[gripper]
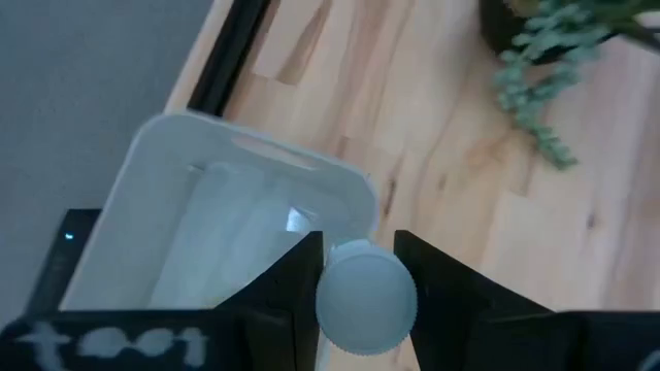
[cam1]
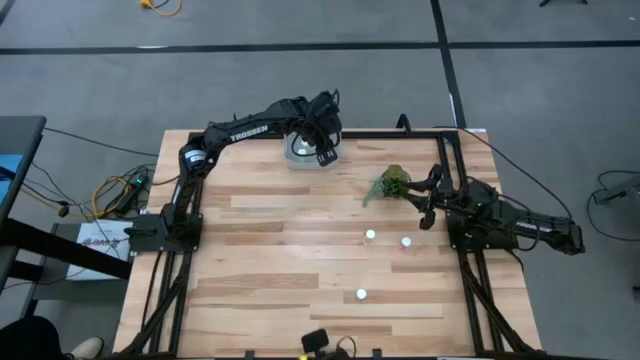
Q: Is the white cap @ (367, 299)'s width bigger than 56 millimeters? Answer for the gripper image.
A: No.
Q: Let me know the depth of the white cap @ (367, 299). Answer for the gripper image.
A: Roughly 79 millimeters.
